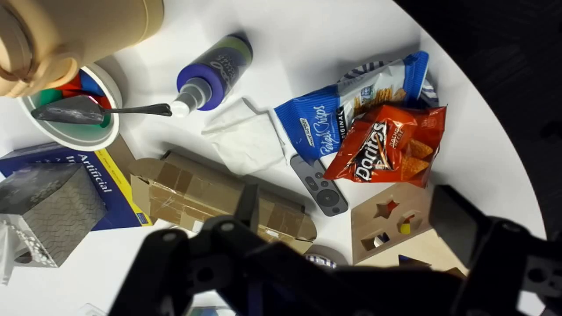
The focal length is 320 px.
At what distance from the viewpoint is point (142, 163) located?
19.73 inches

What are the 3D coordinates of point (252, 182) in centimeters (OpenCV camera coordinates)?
(-5.4, 4.1, 56.8)

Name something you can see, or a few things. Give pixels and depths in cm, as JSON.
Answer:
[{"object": "red chip bag", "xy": [386, 147], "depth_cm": 40.8}]

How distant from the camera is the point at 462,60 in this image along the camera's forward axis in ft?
3.681

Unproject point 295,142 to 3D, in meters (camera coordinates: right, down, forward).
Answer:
(0.017, -0.022, 0.436)

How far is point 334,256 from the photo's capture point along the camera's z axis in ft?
2.091

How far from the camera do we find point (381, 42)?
407 millimetres

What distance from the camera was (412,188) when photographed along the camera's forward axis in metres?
0.490

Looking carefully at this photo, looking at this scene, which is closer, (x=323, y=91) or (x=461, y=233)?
(x=461, y=233)

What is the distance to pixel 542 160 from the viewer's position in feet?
4.184

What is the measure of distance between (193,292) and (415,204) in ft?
1.355

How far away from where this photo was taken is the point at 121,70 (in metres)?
0.481

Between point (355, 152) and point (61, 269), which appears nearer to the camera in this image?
point (355, 152)

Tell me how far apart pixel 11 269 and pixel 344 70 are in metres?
0.563

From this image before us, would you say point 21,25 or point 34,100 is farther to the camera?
point 34,100

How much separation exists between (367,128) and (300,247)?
251 millimetres

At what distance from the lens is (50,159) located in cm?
54.9

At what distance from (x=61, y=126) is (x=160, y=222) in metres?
0.258
